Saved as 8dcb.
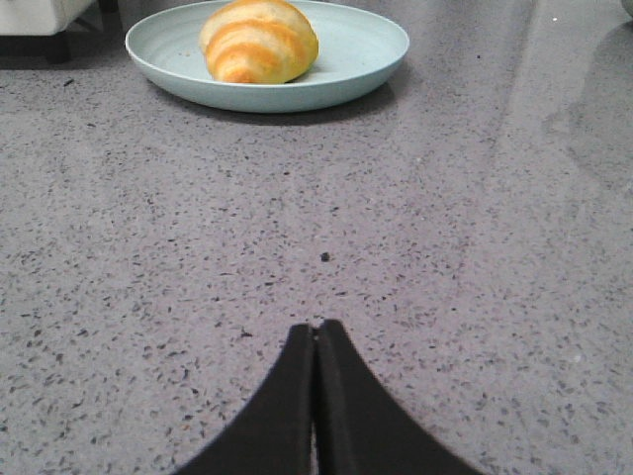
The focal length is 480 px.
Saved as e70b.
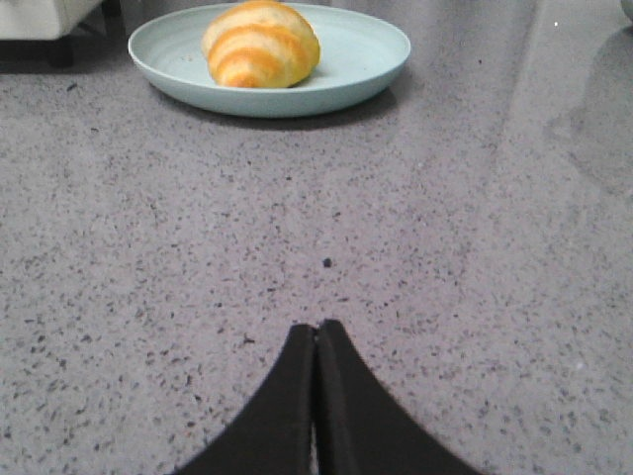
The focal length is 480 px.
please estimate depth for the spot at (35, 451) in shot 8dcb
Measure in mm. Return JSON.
{"estimate_mm": 133}

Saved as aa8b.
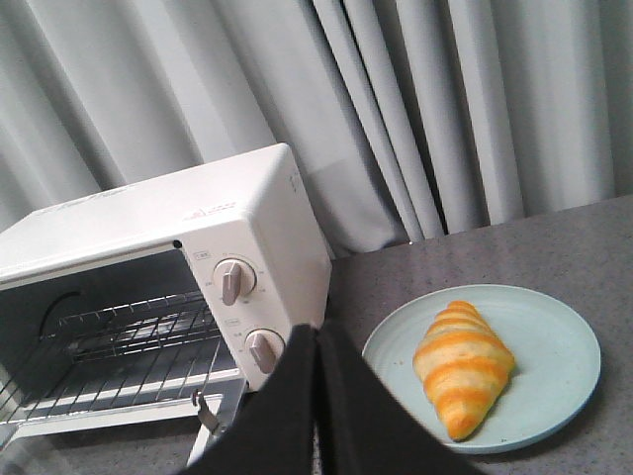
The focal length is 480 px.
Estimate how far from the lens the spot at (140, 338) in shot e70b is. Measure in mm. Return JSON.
{"estimate_mm": 167}

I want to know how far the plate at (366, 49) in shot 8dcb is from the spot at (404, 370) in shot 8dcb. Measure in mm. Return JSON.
{"estimate_mm": 296}

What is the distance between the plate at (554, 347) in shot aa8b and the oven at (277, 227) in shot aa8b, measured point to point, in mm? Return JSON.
{"estimate_mm": 264}

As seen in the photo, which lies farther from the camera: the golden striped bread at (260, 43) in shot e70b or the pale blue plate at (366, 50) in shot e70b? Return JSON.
{"estimate": "pale blue plate"}

